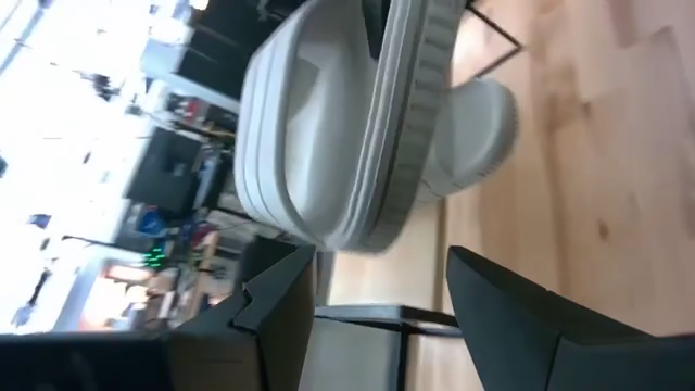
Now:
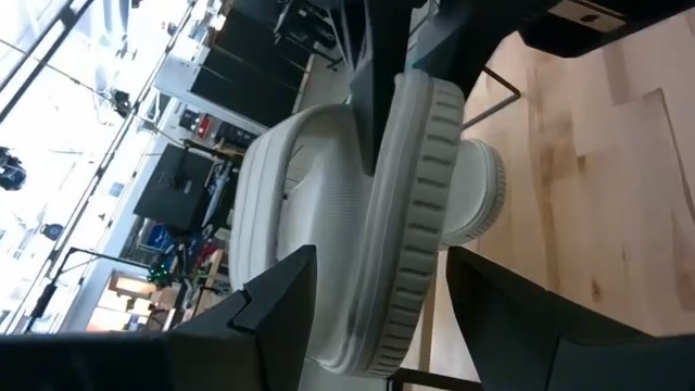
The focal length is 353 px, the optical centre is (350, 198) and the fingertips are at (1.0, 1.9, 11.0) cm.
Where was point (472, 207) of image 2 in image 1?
[483, 146]
